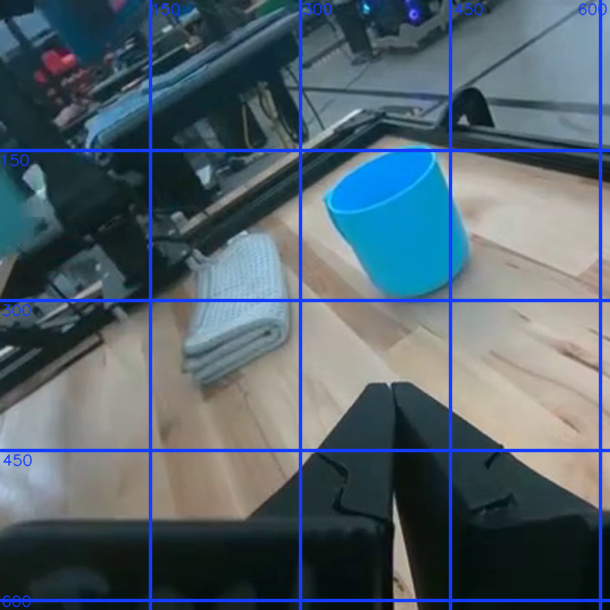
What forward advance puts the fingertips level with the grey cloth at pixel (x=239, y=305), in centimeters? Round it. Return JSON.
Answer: {"estimate_cm": 39}
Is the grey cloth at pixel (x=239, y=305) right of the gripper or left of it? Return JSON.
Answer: {"estimate": "left"}
